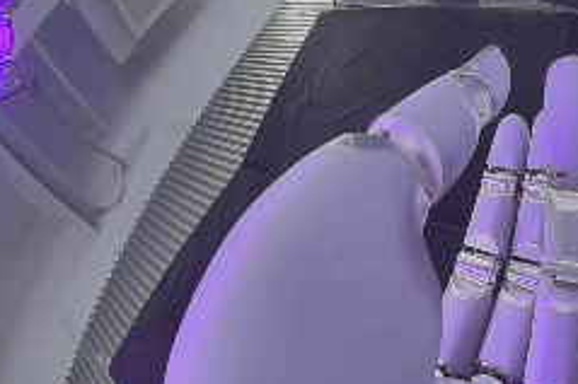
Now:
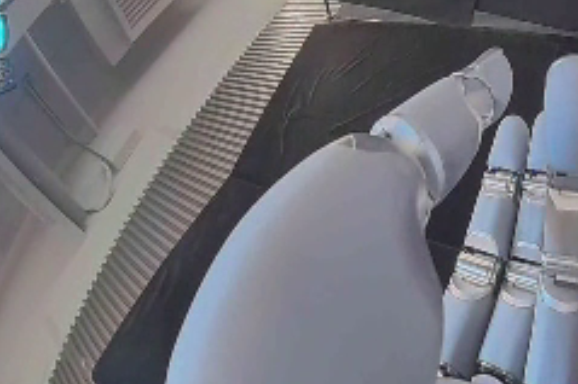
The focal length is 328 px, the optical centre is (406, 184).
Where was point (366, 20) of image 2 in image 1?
[371, 5]
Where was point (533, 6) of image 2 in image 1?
out of view
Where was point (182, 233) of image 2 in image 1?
[194, 225]
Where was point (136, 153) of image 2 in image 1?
[146, 149]
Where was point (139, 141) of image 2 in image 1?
[148, 137]
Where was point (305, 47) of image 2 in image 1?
[311, 35]
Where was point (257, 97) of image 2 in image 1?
[264, 88]
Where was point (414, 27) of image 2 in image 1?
[421, 10]
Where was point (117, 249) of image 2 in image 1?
[130, 245]
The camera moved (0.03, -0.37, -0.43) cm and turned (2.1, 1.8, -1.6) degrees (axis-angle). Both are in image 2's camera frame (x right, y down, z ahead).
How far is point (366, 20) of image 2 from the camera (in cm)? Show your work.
Match in image 1: (371, 5)
Lens distortion: too large to triangulate
Estimated depth: about 131.6 cm
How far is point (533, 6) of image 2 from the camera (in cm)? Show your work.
Match in image 1: out of view, so can't triangulate
Estimated depth: about 104.3 cm
